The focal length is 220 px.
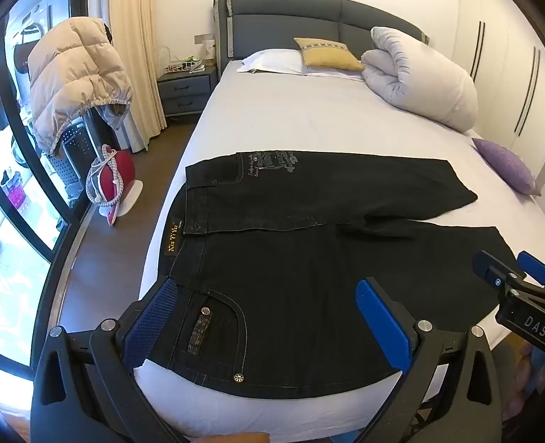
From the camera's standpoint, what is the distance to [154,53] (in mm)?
1120

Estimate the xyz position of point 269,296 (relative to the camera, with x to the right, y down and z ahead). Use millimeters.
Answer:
(-3, 87, 246)

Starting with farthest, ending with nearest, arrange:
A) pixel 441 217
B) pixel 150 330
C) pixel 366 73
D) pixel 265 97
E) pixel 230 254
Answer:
pixel 366 73 > pixel 265 97 > pixel 441 217 > pixel 230 254 > pixel 150 330

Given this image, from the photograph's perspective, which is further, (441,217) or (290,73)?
(290,73)

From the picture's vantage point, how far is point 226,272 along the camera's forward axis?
26.0cm

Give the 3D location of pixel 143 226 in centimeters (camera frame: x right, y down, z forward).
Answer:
(-62.6, 2.6, 93.7)

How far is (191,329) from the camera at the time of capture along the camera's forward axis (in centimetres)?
20.8

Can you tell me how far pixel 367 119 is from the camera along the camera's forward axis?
65.0cm

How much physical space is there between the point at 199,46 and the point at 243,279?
6.217ft

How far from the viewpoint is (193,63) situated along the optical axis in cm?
126.5

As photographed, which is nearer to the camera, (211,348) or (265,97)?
(211,348)

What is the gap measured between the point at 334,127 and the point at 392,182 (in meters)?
0.268

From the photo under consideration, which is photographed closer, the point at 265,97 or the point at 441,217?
the point at 441,217

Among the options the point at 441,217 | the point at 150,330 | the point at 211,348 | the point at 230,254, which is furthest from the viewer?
the point at 441,217

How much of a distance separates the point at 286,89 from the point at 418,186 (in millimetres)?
684

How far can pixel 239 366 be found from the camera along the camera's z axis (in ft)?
0.627

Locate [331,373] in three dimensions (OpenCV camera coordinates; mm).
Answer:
(66, 165, 191)

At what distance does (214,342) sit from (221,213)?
180mm

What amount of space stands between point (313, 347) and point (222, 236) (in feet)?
0.597

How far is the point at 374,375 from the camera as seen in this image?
0.607 feet

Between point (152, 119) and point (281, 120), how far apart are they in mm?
1246

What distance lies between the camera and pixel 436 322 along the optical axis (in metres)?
0.218

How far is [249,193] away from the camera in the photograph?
1.114 feet
